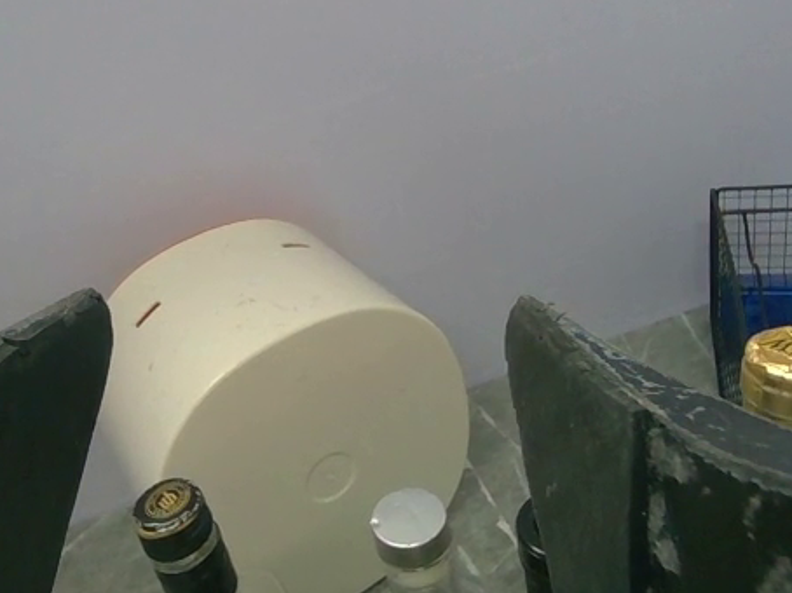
(1) With x increasing to the right across the image, is the x-coordinate of the silver cap seen at (x=407, y=522) less than that of the small black-capped bottle seen at (x=177, y=525)?
a: no
b: yes
Solution: a
(2) Scanning the image column by column from right to left, which do you reach first, the small black-capped bottle seen at (x=177, y=525) or the silver cap seen at (x=407, y=522)?
a: the small black-capped bottle
b: the silver cap
Solution: b
